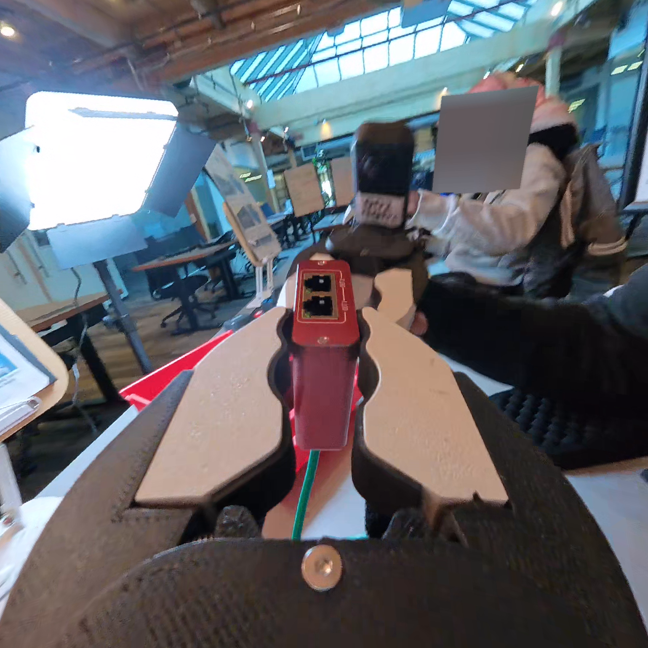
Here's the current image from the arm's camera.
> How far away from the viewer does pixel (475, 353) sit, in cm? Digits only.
35.2
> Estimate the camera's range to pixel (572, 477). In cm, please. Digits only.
32.5
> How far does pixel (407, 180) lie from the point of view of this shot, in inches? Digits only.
10.2
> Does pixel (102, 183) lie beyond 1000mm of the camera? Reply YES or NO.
NO
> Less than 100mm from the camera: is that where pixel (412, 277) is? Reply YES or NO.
NO
